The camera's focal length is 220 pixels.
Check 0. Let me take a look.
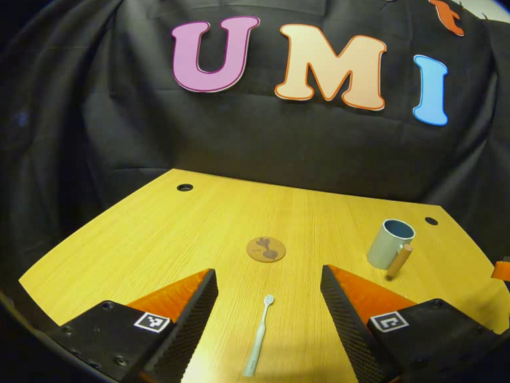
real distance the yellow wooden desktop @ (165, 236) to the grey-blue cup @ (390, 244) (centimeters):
45.4
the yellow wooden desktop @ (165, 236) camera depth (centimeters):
43.1
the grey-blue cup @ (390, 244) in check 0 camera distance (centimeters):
31.8
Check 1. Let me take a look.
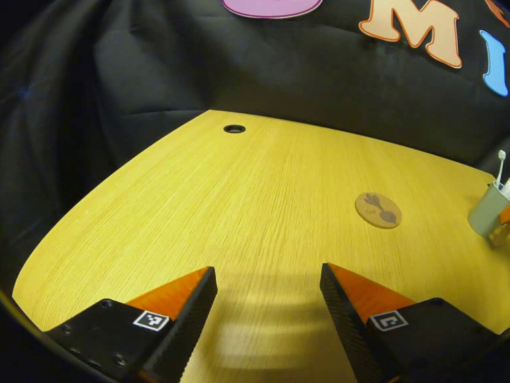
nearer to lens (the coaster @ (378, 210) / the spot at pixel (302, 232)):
spot at pixel (302, 232)
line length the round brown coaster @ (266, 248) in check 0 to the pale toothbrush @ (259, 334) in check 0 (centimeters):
20.9
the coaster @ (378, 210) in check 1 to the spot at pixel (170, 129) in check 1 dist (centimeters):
59.1
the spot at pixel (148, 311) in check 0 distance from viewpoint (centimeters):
8.3
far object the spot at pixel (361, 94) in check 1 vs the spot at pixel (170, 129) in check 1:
spot at pixel (170, 129) in check 1
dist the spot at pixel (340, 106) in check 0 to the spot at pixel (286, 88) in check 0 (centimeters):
17.6
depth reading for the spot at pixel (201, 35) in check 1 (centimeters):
40.7
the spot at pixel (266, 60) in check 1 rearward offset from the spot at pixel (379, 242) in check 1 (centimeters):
21.4
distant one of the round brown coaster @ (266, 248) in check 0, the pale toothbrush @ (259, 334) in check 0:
round brown coaster
